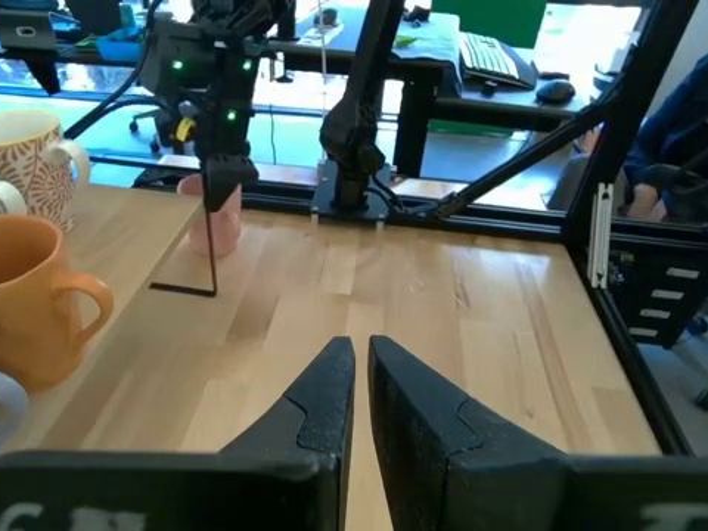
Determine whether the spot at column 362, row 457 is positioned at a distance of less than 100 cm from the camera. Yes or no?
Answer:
Yes.
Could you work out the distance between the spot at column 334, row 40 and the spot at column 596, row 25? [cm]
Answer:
283.6
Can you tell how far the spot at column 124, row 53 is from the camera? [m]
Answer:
1.837
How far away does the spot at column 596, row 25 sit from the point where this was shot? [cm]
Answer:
328.3
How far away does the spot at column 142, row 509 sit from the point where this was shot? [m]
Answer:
0.034
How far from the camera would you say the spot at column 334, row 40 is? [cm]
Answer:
120.4
